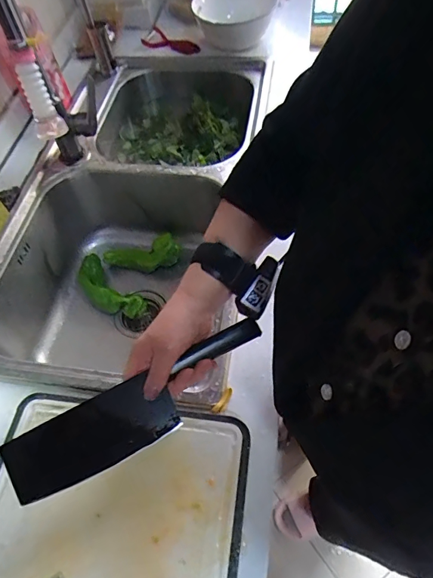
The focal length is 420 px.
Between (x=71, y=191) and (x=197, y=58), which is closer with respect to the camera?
(x=71, y=191)

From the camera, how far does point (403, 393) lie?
24.6 cm

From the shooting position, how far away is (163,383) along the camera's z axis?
0.456 metres

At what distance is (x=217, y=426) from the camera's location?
19.72 inches

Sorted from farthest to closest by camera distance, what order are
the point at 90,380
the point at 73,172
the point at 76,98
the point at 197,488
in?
the point at 76,98 > the point at 73,172 > the point at 90,380 > the point at 197,488

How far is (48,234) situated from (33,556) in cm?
56.0

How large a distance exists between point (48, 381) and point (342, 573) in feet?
3.282

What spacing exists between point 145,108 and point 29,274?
1.597 ft

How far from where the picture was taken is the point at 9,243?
734 mm

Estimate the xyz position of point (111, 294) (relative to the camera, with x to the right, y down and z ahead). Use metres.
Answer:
(-0.212, 0.010, 0.842)

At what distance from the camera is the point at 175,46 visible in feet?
3.369

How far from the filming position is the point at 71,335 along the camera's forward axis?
0.848m

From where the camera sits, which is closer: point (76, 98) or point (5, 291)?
point (5, 291)

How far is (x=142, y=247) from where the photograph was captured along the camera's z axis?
3.061ft

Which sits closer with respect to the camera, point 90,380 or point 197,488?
point 197,488

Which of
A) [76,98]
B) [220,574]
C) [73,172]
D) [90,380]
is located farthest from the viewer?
[76,98]

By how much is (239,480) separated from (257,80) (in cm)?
82.5

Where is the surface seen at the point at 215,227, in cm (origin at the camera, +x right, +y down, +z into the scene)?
(-0.1, -7.0, 47.2)

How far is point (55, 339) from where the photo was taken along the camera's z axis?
82.9 centimetres

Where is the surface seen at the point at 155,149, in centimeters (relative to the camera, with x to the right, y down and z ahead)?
(-13.9, -31.7, 95.1)

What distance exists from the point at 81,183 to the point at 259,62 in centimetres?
49.2

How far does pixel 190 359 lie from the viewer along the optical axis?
477 millimetres

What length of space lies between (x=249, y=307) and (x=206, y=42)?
2.688 ft
